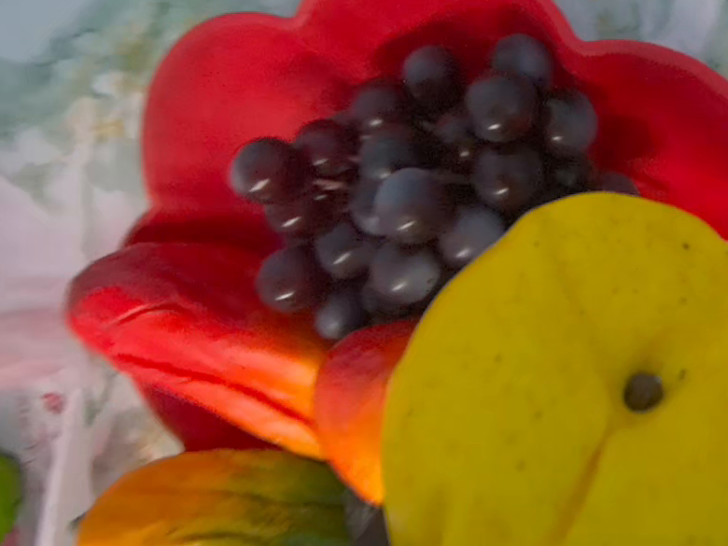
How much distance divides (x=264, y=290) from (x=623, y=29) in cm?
13.6

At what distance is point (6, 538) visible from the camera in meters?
0.442

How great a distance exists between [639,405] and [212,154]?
191 millimetres

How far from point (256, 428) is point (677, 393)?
0.628ft

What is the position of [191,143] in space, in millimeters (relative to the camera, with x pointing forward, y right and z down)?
(235, -53, -42)

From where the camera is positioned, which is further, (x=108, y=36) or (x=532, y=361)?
(x=108, y=36)

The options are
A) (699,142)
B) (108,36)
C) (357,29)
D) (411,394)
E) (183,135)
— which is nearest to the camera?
(411,394)

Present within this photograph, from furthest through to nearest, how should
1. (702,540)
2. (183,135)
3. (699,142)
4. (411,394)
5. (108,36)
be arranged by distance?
(108,36)
(183,135)
(699,142)
(411,394)
(702,540)

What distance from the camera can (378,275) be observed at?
17.3cm

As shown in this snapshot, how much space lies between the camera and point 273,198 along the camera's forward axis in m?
0.198

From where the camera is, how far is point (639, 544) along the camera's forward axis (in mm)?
65

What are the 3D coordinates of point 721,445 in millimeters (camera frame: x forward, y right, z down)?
(65, 39, 19)

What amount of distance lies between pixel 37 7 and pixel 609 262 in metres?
0.313

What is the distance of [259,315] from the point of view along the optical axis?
0.748 ft

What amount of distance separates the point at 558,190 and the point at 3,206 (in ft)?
0.989

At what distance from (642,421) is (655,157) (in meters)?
0.110

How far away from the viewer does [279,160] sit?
195mm

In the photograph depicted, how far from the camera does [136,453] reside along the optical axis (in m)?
0.386

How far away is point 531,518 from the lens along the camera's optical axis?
0.233 ft

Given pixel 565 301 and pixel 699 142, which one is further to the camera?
pixel 699 142

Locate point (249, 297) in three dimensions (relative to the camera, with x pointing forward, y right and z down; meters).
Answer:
(0.232, -0.033, 0.006)

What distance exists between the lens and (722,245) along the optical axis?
0.076m

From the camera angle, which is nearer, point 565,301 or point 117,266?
point 565,301
